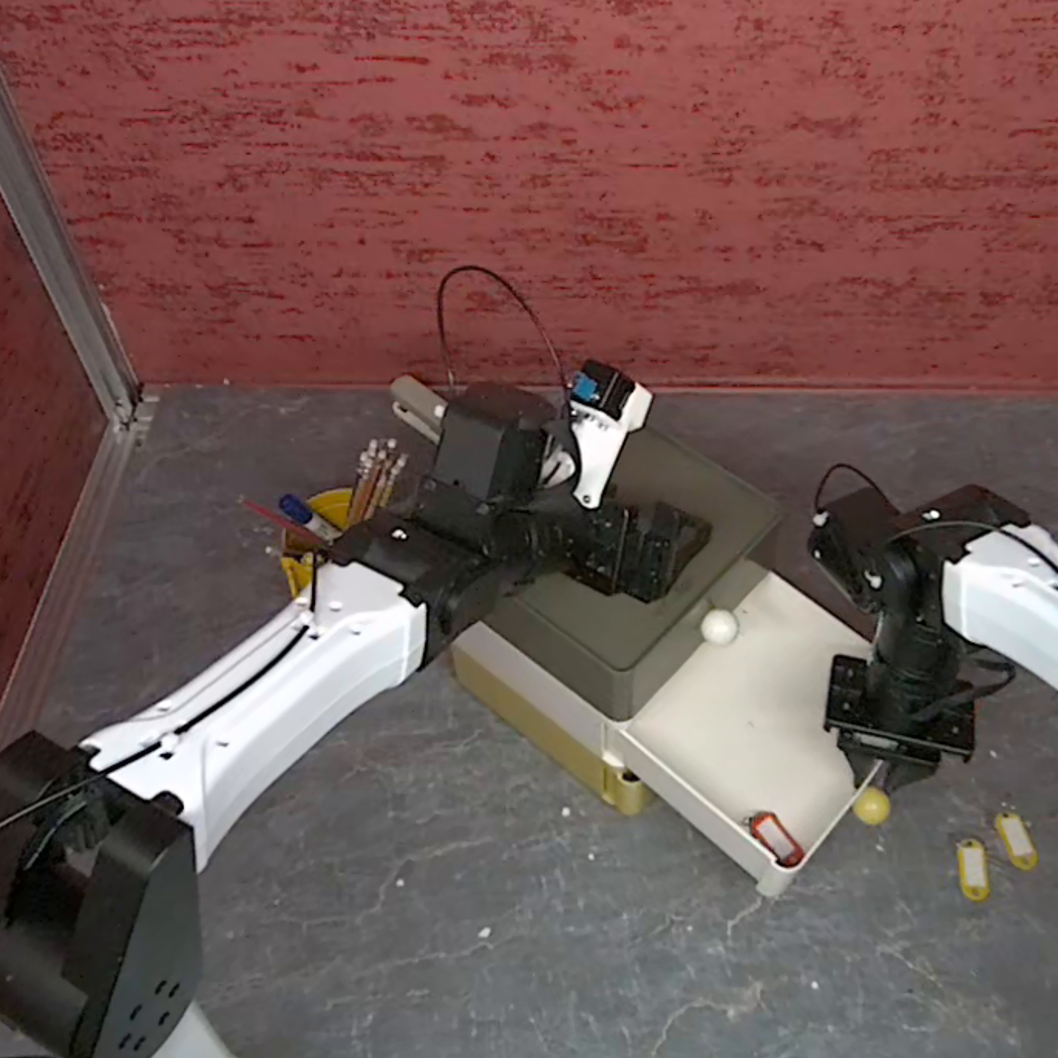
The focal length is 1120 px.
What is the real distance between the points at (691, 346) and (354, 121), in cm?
42.6
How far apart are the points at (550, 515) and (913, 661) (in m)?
0.254
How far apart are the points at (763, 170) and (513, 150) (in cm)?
23.4
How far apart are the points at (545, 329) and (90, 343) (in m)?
0.480
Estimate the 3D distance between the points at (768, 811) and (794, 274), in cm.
55.4
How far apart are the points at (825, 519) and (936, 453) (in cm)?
47.0
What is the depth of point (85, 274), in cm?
113.5
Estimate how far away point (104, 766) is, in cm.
46.8
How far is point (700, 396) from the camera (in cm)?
124.7
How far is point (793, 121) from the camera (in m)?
1.007
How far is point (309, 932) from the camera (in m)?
0.867
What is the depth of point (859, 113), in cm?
100.4
